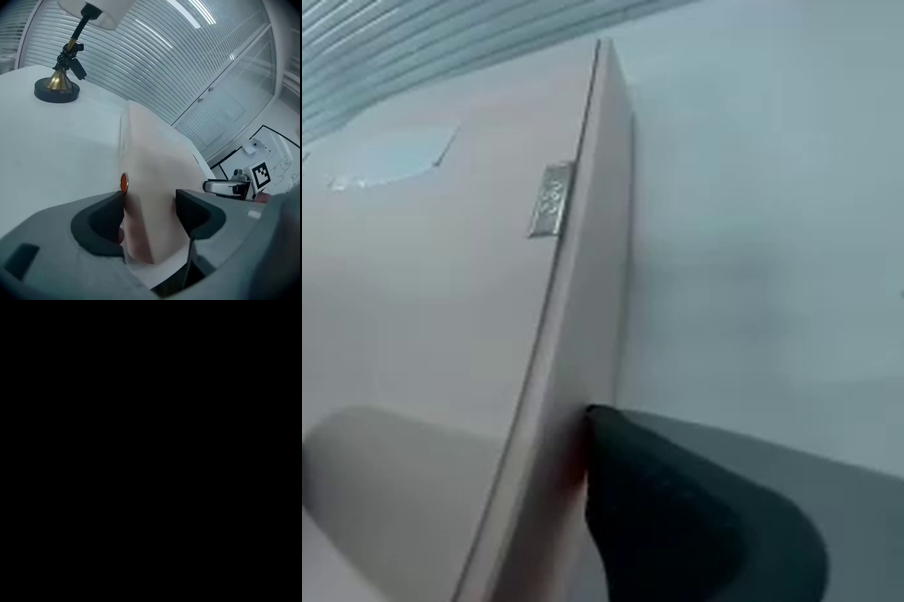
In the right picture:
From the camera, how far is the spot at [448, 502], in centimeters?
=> 7.7 cm
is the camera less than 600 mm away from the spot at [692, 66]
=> yes
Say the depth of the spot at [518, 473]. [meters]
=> 0.080 m
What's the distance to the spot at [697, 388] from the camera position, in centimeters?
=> 15.9 cm
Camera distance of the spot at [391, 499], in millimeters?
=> 78 mm
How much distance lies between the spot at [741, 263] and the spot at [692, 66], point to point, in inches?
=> 7.8 in
